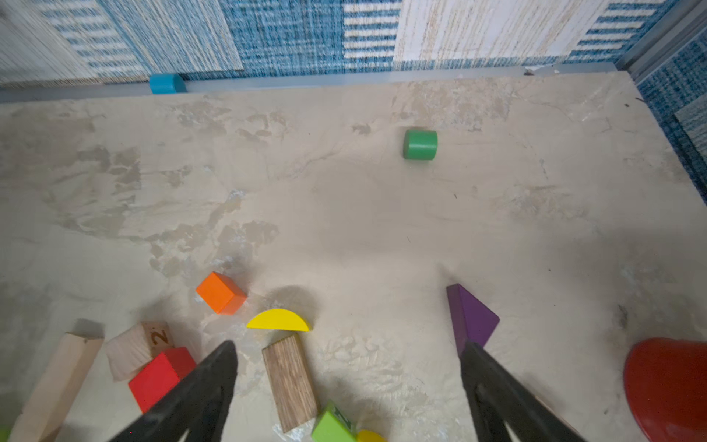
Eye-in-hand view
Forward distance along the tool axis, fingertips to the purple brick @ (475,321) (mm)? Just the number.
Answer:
85
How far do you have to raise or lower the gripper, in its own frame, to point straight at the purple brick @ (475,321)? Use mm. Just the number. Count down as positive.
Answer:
+72
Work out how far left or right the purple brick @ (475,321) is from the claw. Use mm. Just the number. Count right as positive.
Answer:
+101
